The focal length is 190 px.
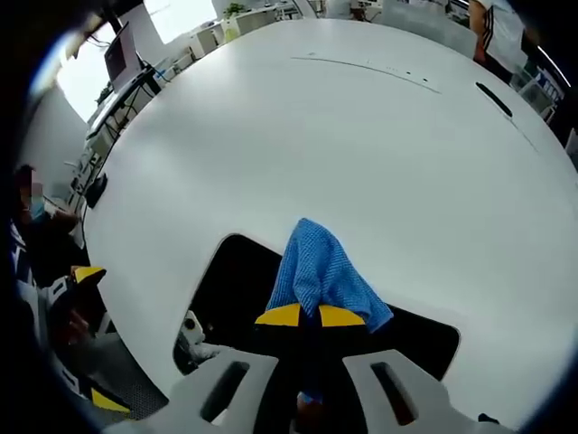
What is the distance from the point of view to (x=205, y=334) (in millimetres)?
131

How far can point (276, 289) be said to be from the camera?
119 mm

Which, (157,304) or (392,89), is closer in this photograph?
(157,304)

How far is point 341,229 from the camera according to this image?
0.501 ft

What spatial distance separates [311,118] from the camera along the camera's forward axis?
0.207 metres

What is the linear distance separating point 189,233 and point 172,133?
216mm

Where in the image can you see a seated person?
[36, 226]

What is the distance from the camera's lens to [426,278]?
126 millimetres

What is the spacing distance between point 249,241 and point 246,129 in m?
0.149

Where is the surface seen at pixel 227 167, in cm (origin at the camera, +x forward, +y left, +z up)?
(19.7, 8.2, 5.8)

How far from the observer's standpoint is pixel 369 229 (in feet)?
0.490

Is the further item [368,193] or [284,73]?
[284,73]

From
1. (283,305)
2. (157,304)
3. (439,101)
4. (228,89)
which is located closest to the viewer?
(283,305)

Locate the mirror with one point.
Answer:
(230, 280)

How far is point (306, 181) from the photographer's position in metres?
0.175

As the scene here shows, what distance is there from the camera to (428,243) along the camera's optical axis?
0.446 feet

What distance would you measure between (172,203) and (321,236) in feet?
0.603

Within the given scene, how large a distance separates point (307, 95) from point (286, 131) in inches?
3.25

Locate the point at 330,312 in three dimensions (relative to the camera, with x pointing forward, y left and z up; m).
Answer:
(0.093, -0.017, -0.050)

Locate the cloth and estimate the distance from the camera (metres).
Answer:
(322, 271), 0.113 metres
